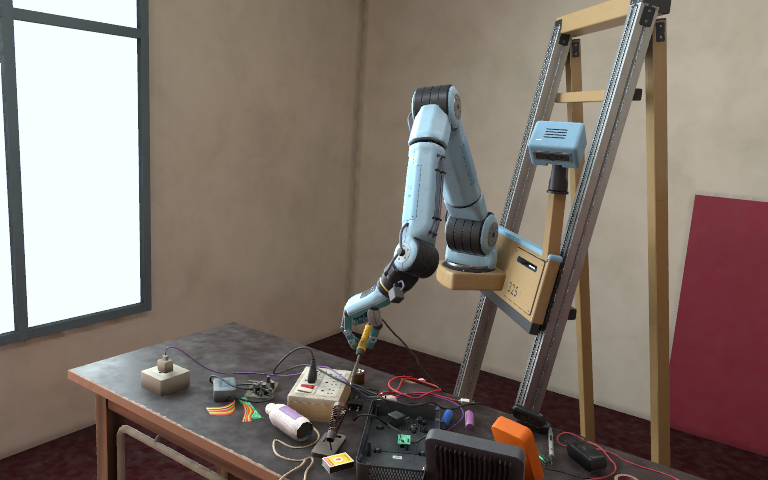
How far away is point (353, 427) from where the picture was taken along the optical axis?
4.422ft

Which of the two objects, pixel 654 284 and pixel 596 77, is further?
pixel 596 77

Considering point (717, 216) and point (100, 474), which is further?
point (717, 216)

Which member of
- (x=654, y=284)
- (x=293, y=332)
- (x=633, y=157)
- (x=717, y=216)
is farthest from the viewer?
(x=293, y=332)

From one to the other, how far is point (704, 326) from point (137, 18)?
289.0 cm

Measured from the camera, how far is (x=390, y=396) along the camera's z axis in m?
1.45

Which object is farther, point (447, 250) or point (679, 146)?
point (679, 146)

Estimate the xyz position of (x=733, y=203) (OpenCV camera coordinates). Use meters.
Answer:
(1.570, -0.164, 2.844)

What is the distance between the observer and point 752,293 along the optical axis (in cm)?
284.3

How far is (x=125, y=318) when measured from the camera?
2.86m

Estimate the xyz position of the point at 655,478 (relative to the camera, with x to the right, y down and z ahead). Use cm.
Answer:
(52.3, 45.9, 121.9)

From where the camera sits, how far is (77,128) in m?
2.53

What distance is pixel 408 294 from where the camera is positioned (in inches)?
155.32

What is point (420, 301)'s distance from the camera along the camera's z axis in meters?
3.90

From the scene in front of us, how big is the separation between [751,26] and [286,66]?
2.23m

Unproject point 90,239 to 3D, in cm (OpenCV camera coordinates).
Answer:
(-123.0, -0.2, 265.3)

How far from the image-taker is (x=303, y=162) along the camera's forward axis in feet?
12.02

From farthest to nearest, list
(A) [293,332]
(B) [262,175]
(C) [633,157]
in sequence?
(A) [293,332] → (B) [262,175] → (C) [633,157]

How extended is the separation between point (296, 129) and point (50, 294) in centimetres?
157.5

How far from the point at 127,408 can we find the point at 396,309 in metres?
2.68

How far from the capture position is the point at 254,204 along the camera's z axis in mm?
3400

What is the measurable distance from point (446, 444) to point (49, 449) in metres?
2.22

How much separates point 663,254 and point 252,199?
2.31 meters
